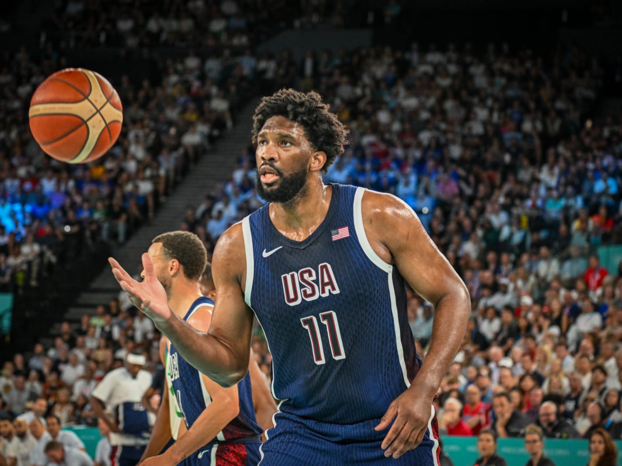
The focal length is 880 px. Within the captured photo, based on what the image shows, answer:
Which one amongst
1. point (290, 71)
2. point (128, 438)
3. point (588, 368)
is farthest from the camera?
point (290, 71)

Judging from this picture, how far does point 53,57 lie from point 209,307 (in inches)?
964

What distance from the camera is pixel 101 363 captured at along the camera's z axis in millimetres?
15777

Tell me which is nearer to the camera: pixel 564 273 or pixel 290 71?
pixel 564 273

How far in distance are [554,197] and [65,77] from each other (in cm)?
1215

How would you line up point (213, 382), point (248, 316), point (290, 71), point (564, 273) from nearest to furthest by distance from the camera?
point (248, 316) → point (213, 382) → point (564, 273) → point (290, 71)

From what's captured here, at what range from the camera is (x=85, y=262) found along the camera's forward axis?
68.2 feet

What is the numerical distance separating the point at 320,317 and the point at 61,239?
17491mm

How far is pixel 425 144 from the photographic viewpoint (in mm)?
21269

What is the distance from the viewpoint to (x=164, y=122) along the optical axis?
24.5 metres

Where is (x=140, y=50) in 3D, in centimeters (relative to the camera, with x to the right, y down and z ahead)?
(-542, -580, 2778)

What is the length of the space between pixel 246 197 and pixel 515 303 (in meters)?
7.67

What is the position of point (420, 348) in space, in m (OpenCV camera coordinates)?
(1.65, 1.74, 13.25)

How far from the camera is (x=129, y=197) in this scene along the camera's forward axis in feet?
71.6

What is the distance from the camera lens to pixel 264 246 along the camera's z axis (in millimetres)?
4049

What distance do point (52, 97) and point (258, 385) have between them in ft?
10.4

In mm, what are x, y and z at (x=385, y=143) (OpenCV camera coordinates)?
(1836, -2225, 21679)

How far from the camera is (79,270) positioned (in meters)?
20.7

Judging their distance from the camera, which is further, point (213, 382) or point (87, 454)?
point (87, 454)

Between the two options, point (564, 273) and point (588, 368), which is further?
point (564, 273)

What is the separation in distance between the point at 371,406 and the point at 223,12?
26380 millimetres

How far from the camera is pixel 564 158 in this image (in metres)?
18.8

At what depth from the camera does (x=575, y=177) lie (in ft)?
58.4
